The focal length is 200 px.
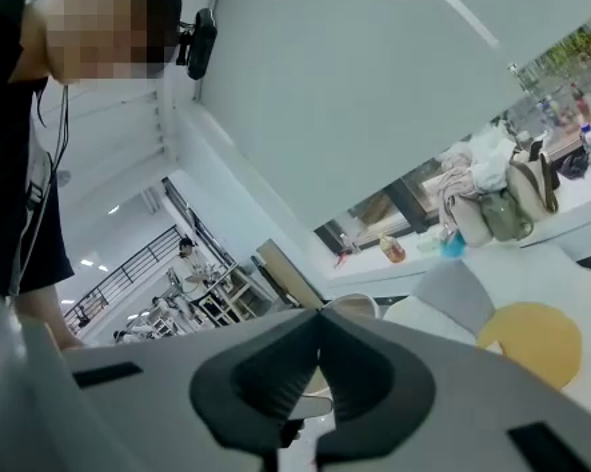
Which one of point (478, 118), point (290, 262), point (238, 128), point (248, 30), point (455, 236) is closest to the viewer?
point (478, 118)

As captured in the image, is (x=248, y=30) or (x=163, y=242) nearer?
(x=248, y=30)

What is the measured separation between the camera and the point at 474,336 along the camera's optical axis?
563mm

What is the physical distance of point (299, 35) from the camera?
2.449 feet

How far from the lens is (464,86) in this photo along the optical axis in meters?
0.472

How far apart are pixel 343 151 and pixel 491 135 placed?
2.822ft

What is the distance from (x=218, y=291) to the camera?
2.690 metres

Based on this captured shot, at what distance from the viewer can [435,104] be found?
598mm

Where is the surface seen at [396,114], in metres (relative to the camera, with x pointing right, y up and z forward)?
(0.451, 0.550, 0.734)

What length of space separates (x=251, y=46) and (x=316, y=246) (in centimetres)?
166.6

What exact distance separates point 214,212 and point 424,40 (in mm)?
2956

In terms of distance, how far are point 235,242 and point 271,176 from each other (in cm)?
163.3

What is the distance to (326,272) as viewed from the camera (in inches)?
72.36

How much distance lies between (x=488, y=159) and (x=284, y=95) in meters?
1.142

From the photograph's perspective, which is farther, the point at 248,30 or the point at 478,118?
the point at 248,30

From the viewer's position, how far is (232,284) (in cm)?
279.0

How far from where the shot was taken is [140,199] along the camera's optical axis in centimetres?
689.4

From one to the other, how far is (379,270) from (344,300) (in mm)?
308

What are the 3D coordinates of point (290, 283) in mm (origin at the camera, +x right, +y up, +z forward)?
(-71, -586, 2490)

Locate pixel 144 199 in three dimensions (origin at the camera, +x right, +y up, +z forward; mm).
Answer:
(-5506, 1184, 6481)

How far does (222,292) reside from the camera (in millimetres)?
2674

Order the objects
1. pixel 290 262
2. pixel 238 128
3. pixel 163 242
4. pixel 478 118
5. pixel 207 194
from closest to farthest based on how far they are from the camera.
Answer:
pixel 478 118
pixel 238 128
pixel 290 262
pixel 207 194
pixel 163 242
